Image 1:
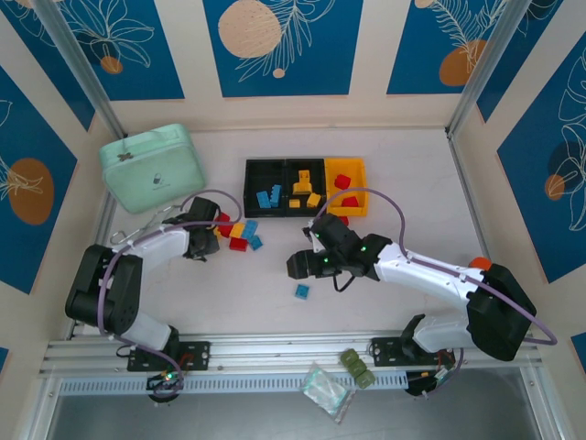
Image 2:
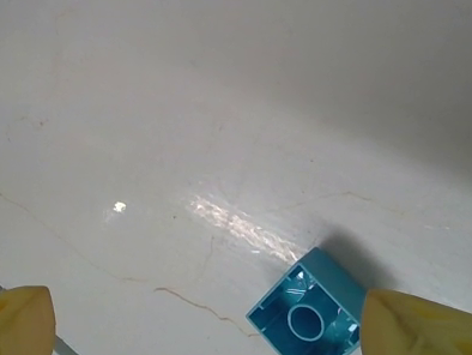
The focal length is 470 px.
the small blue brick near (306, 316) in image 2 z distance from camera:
162 mm
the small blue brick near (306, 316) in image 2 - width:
37 mm
